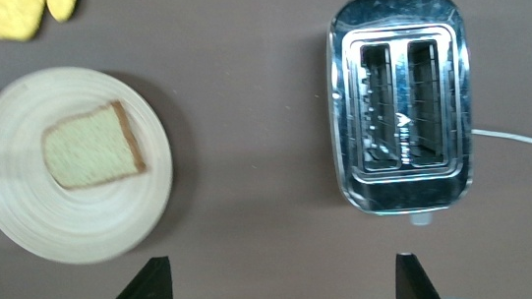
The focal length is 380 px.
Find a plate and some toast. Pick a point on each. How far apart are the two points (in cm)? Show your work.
Plate: at (81, 236), depth ~ 59.7 cm
Toast: at (90, 147), depth ~ 60.0 cm
Gap in the image plane ~ 14.2 cm
Depth gap = 60.0 - 59.7 = 0.3 cm
Straight-line distance = sqrt(gap in the image plane**2 + depth gap**2) = sqrt(14.2**2 + 0.3**2) = 14.2 cm
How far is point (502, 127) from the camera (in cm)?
59.7
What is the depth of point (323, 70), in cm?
59.7
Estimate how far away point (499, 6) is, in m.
0.584
